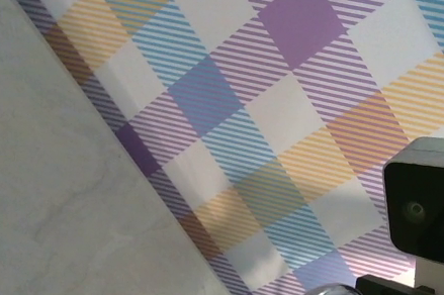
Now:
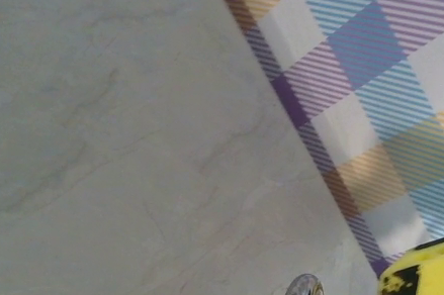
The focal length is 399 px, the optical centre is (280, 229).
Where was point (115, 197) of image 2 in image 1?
out of view
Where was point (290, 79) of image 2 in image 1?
[136, 128]
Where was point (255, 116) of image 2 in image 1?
[97, 171]
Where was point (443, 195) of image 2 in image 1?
[294, 228]
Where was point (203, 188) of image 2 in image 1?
[39, 256]
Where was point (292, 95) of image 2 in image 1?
[140, 143]
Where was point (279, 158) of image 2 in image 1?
[128, 210]
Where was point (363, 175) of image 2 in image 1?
[219, 216]
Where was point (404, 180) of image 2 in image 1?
[257, 218]
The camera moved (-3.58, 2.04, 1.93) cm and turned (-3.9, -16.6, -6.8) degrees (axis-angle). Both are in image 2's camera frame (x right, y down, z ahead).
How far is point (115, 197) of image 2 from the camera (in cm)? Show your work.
Match in image 1: out of view, so can't triangulate
Estimated depth ≈ 34.2 cm
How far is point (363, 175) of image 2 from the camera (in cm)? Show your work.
Match in image 1: (219, 216)
Lens distortion: small
Corrected for the turn = (219, 216) rotated by (3.9, 16.6, 6.8) degrees = (339, 188)
Parallax in x = 339 − 363 = -24 px
Pixels from centre = 339 − 280 = 59 px
Depth = (focal length × move right − pixels from centre × move ahead) / parallax = (399 × (-3.58) − 59 × 1.93) / (-24) = (-1428.42 − 113.87) / (-24) = -1542.29 / (-24) = 64.3 cm
